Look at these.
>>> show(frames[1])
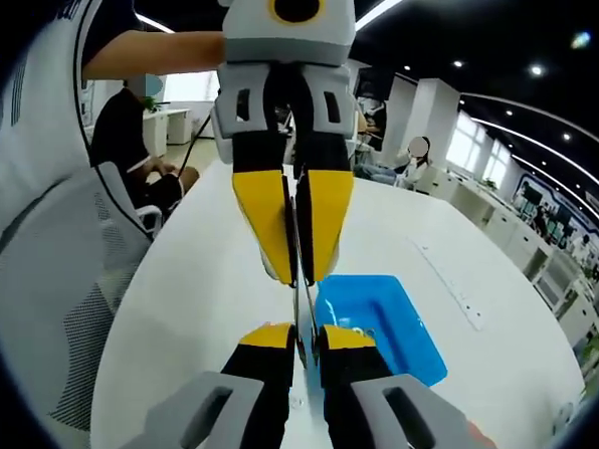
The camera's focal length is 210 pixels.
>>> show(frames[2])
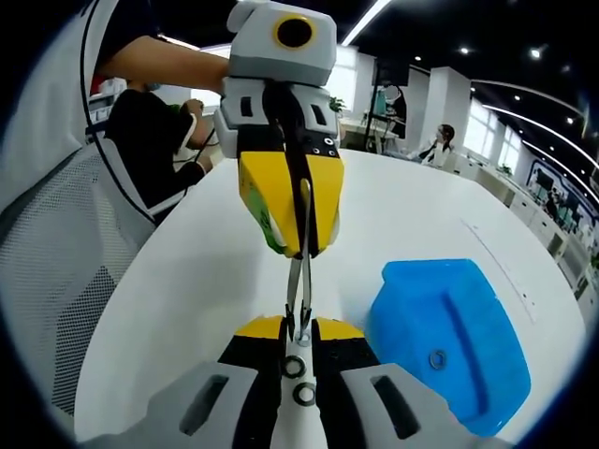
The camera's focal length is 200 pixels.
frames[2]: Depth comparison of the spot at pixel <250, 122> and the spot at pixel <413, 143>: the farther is the spot at pixel <413, 143>.
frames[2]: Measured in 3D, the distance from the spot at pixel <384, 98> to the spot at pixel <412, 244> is 1.8 m.
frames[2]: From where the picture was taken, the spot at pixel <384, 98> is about 1.4 m away.
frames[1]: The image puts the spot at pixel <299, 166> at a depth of 0.1 m.
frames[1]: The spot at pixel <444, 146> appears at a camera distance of 3.5 m.
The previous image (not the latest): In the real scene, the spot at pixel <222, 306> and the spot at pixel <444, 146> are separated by 4.8 m, point to point.
